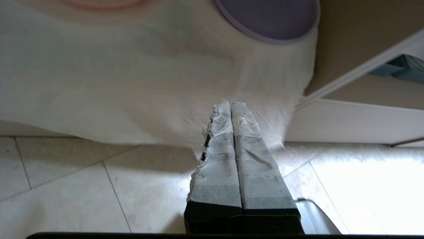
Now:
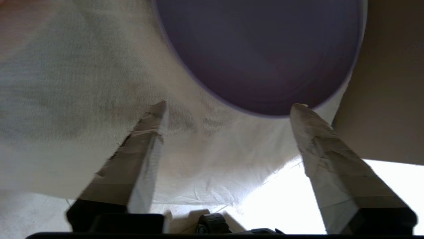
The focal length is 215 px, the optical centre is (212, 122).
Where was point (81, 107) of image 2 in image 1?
[178, 44]
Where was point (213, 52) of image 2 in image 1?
[239, 19]
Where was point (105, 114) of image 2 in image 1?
[189, 48]
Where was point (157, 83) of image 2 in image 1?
[213, 34]
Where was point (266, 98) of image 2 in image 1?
[270, 40]
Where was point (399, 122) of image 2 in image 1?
[349, 48]
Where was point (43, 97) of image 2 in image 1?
[163, 37]
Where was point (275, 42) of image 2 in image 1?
[270, 17]
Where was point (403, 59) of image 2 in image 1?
[342, 18]
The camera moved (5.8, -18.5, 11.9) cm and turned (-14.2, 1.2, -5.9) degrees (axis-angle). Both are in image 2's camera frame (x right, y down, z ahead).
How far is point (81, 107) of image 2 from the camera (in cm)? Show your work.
In image 1: (178, 44)
Lens distortion: small
Without the rotation = (178, 44) rotated by (14.2, -1.2, 5.9) degrees = (181, -28)
Parallax in y = -28 - 107 = -135 px
Pixels from centre = -28 - 122 = -150 px
Depth = (focal length × move down - pixels from centre × move ahead) / parallax = (215 × (-18.5) - (-150) × 11.9) / (-135) = (-3977.5 - (-1785)) / (-135) = -2192.5 / (-135) = 16.2 cm
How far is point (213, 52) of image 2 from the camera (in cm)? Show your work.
In image 1: (239, 19)
Lens distortion: small
Without the rotation = (239, 19) rotated by (14.2, -1.2, 5.9) degrees = (254, -53)
Parallax in y = -53 - 52 = -105 px
Pixels from centre = -53 - 122 = -175 px
Depth = (focal length × move down - pixels from centre × move ahead) / parallax = (215 × (-18.5) - (-175) × 11.9) / (-105) = (-3977.5 - (-2082.5)) / (-105) = -1895 / (-105) = 18.0 cm
